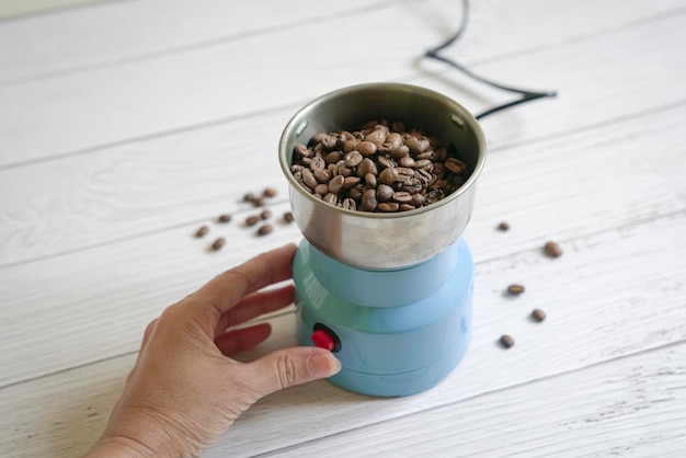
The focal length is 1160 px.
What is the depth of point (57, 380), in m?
0.672
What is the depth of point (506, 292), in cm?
70.1
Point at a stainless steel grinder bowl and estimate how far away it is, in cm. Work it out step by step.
Position in the image: (377, 226)
Opposite edges: (359, 267), (410, 86)
Apparent size = √((410 − 359)² + (267 − 86)²) = 188 px
Actual size ≈ 9.4 cm
Depth = focal length × actual size ÷ apparent size = 1160 × 9.4 ÷ 188 = 58.0 cm
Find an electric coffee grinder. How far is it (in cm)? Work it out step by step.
Position in the image: (386, 254)
Opposite edges: (381, 83), (388, 394)
Apparent size = √((388 − 381)² + (394 − 83)²) = 311 px
Actual size ≈ 16.4 cm
Depth = focal length × actual size ÷ apparent size = 1160 × 16.4 ÷ 311 = 61.2 cm
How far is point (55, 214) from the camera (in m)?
0.769
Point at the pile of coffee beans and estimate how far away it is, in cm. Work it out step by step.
Position in the image: (378, 169)
Opposite edges: (290, 167), (468, 171)
Apparent size = √((468 − 290)² + (171 − 167)²) = 178 px
Actual size ≈ 9.0 cm
Depth = focal length × actual size ÷ apparent size = 1160 × 9.0 ÷ 178 = 58.7 cm
